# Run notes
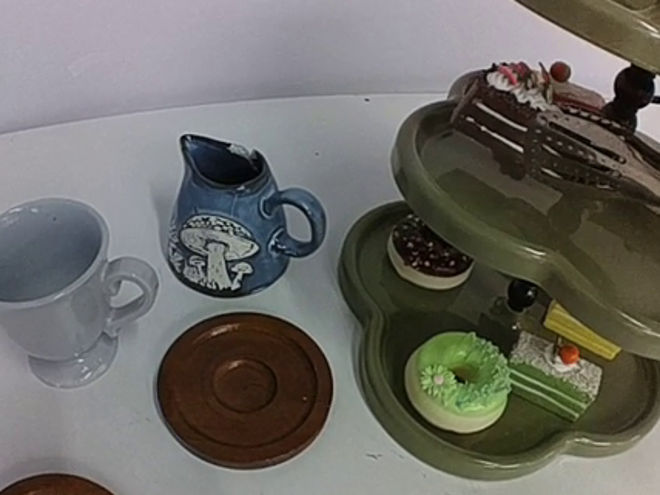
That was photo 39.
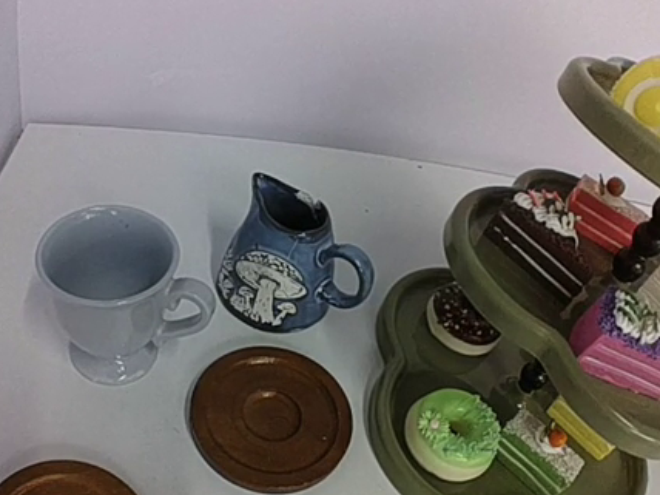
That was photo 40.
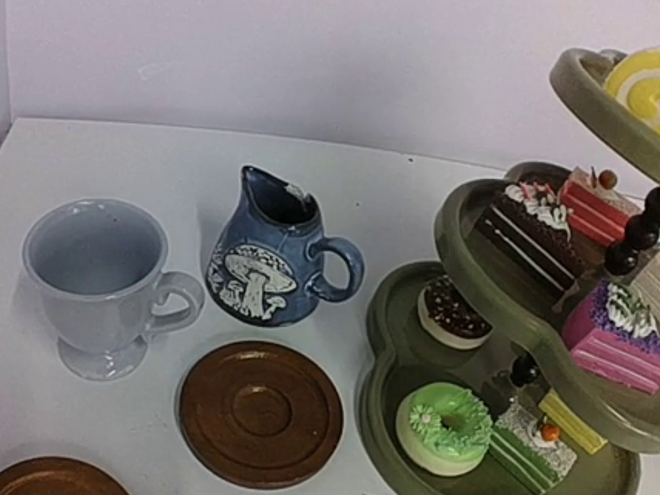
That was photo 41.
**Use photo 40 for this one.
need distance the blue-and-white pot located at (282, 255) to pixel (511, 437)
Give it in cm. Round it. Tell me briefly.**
Somewhere around 21 cm.

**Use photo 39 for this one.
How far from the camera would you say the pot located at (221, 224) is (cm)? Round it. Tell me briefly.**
Somewhere near 34 cm.

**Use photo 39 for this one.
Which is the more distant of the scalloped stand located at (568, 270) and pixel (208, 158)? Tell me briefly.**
Pixel (208, 158), I'd say.

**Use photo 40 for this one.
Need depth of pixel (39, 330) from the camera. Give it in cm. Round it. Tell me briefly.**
Pixel (39, 330) sits about 34 cm away.

